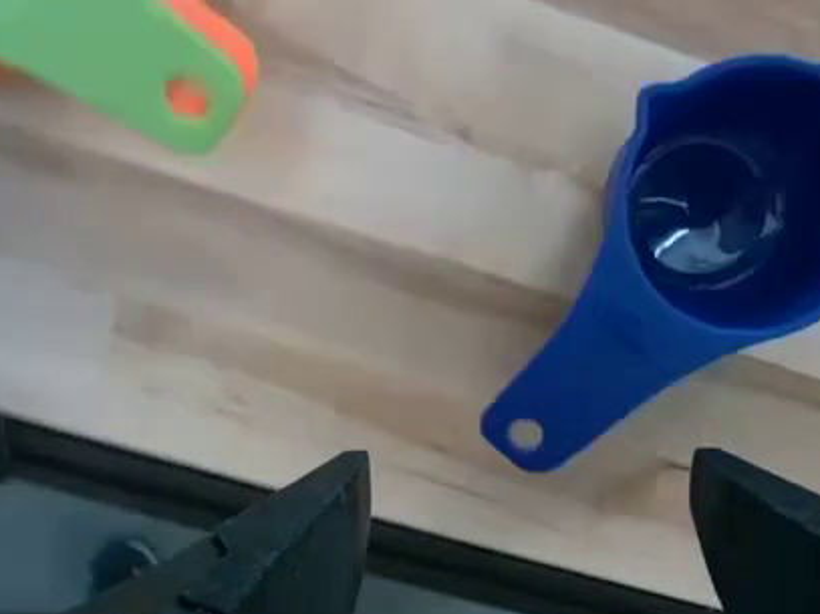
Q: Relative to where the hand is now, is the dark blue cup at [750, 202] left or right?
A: right
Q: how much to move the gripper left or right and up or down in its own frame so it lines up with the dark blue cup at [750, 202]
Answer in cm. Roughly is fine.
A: 8 to the right, 3 up
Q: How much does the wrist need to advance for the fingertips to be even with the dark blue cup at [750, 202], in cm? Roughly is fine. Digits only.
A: 13
